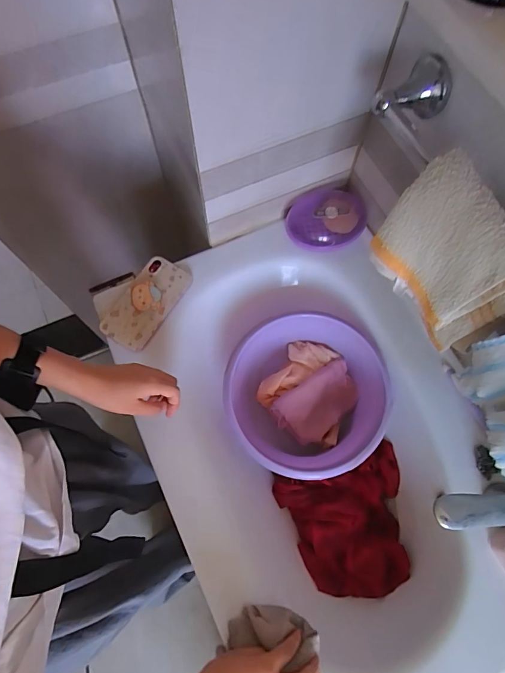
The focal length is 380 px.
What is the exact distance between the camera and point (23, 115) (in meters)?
0.656

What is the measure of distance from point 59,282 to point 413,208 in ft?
3.080

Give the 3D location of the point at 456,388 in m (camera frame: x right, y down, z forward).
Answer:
(0.305, 0.079, 0.563)

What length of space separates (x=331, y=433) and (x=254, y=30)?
60.8cm

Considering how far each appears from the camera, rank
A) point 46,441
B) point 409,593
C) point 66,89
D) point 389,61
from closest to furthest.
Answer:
point 46,441 → point 389,61 → point 409,593 → point 66,89

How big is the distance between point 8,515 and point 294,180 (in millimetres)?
548

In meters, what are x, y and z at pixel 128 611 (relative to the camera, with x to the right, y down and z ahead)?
(-0.177, 0.395, 0.534)

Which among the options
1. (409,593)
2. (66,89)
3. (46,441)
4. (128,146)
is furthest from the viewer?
(128,146)

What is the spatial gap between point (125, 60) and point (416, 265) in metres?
0.563

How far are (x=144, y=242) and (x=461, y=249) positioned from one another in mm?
768

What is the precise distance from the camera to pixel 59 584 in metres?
0.371

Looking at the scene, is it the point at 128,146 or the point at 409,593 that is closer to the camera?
the point at 409,593

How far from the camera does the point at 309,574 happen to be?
56.0cm

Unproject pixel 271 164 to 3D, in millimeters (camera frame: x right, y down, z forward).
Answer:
(27, -238, 549)

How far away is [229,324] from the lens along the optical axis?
661 mm

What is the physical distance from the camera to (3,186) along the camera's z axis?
29.86 inches

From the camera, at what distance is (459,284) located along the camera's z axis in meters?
0.390

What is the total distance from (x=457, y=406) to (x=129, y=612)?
1.856ft

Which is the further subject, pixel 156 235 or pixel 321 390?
pixel 156 235

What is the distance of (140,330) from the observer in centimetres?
58.2

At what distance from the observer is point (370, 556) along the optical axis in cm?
55.5

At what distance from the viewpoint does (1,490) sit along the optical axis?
0.284 m

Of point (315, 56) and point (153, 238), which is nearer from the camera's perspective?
point (315, 56)
